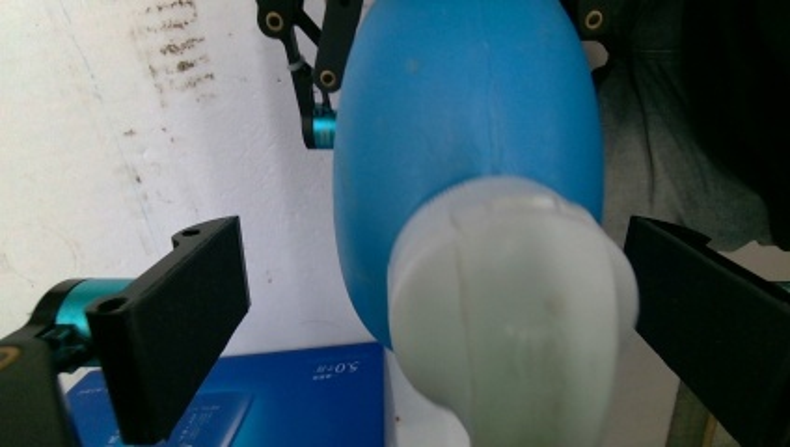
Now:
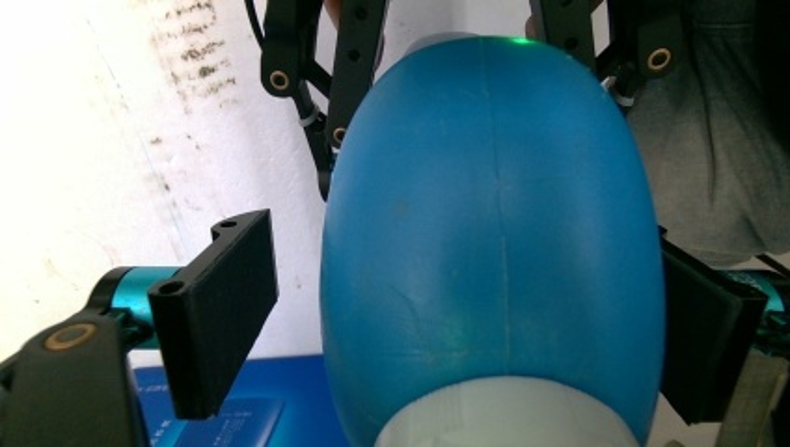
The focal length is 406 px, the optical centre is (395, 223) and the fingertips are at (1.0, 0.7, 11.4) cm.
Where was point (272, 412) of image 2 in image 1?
[241, 405]
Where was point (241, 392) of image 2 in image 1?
[208, 388]
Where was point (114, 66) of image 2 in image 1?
[89, 57]
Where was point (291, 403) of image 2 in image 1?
[260, 395]
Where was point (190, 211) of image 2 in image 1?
[162, 204]
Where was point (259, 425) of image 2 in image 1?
[228, 418]
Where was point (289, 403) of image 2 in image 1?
[258, 395]
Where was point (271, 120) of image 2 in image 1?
[248, 115]
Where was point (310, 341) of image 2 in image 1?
[279, 337]
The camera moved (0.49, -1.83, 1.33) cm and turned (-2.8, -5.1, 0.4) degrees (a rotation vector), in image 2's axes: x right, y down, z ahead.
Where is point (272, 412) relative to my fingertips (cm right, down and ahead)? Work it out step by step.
In image 1: (241, 405)
Lens distortion: small
Without the rotation = (241, 405) rotated by (2.8, 5.1, -0.4) degrees = (285, 378)
Parallax in y = 378 − 412 = -34 px
Pixels from centre = 378 − 223 = 155 px
Depth = (focal length × move down − pixels from centre × move ahead) / parallax = (406 × (-1.83) − 155 × 1.33) / (-34) = (-742.98 − 206.15) / (-34) = -949.13 / (-34) = 27.9 cm
Right of the camera = (x − centre x) × depth / focal length = (272 − 395) × 27.9 / 406 = -8.5 cm
Down from the camera = (y − centre y) × depth / focal length = (412 − 223) × 27.9 / 406 = 13.0 cm
From the fingertips = (right, down, depth) − fingertips = (-8.5, 13.0, 27.9) − (1.0, 0.7, 11.4) = (-9.5, 12.3, 16.5) cm
Between the fingers? no
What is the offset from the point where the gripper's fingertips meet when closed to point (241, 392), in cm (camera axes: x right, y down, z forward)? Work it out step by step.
In image 1: (208, 388)
Lens distortion: small
Without the rotation = (208, 388) rotated by (2.8, 5.1, -0.4) degrees = (254, 361)
Parallax in y = 361 − 392 = -31 px
Pixels from centre = 361 − 223 = 138 px
Depth = (focal length × move down − pixels from centre × move ahead) / parallax = (406 × (-1.83) − 138 × 1.33) / (-31) = (-742.98 − 183.54) / (-31) = -926.52 / (-31) = 29.9 cm
Right of the camera = (x − centre x) × depth / focal length = (241 − 395) × 29.9 / 406 = -11.3 cm
Down from the camera = (y − centre y) × depth / focal length = (392 − 223) × 29.9 / 406 = 12.4 cm
From the fingertips = (right, down, depth) − fingertips = (-11.3, 12.4, 29.9) − (1.0, 0.7, 11.4) = (-12.3, 11.7, 18.5) cm
Between the fingers? no
